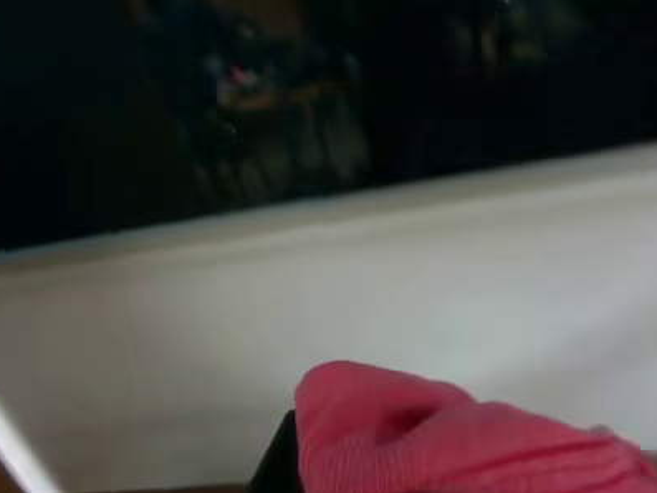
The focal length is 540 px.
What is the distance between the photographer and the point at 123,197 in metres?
0.59

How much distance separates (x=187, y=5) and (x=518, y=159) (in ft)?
1.14

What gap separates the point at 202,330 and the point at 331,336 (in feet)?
0.48

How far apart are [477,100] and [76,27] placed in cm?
38.9

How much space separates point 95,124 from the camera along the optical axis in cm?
55.6

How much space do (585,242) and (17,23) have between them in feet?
1.94

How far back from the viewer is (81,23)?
508 millimetres

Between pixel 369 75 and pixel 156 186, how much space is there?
0.26 metres

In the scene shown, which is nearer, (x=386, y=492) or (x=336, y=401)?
(x=386, y=492)

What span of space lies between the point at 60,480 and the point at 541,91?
81.3 cm

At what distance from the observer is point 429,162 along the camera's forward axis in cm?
54.4

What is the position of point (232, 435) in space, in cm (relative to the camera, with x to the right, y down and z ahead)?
(-12.6, 24.8, 70.3)

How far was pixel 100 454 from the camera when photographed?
2.427 feet

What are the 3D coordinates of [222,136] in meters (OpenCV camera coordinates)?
(-0.109, -0.113, 0.552)

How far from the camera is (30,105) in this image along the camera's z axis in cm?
55.1

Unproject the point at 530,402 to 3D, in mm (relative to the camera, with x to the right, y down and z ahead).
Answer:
(240, 186, 639)

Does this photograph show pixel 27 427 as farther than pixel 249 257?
Yes

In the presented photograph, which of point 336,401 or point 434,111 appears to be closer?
point 336,401

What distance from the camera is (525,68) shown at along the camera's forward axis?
493 mm

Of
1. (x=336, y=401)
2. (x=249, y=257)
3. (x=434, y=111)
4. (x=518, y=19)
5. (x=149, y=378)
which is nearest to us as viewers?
(x=336, y=401)

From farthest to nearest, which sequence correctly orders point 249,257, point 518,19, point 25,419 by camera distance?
point 25,419, point 249,257, point 518,19

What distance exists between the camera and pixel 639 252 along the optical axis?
52.6cm

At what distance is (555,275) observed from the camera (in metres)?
0.55
